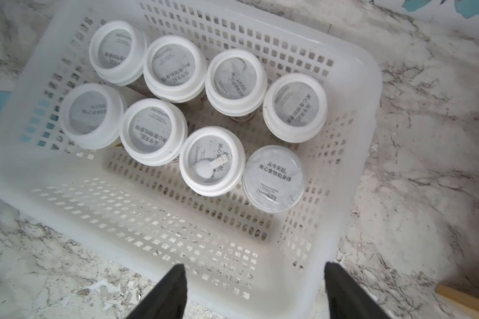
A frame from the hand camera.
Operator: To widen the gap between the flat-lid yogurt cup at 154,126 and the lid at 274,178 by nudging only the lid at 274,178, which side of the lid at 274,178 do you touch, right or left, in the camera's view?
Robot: left
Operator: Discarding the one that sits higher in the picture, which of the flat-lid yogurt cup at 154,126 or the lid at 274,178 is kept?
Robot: the lid
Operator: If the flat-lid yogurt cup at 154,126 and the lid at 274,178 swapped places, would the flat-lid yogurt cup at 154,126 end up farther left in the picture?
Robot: no
